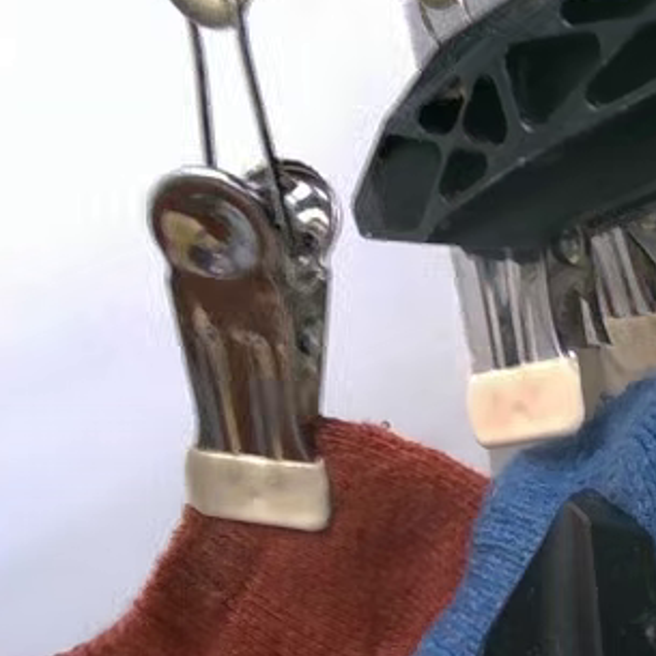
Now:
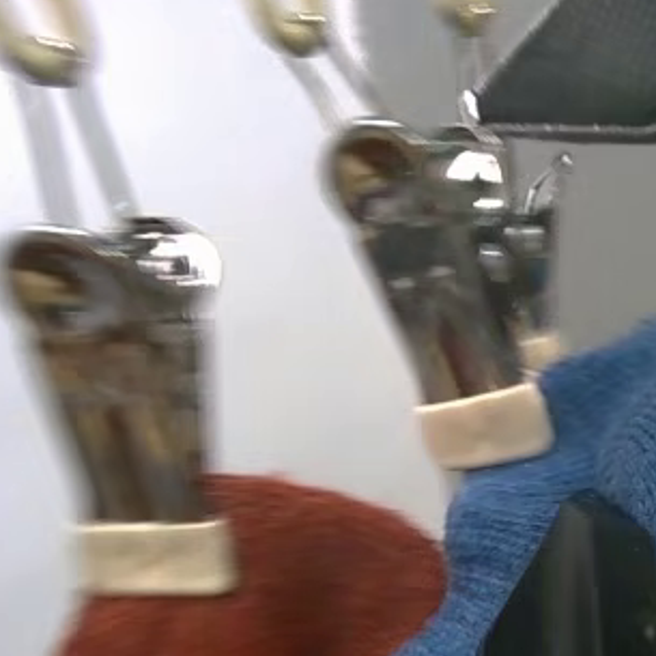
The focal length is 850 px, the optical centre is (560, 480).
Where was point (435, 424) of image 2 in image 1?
moved
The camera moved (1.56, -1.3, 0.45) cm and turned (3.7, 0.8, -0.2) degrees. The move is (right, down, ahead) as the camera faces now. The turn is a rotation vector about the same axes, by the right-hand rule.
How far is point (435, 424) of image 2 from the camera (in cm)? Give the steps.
Match in image 1: it moved, so can't triangulate
Depth ≈ 11.9 cm
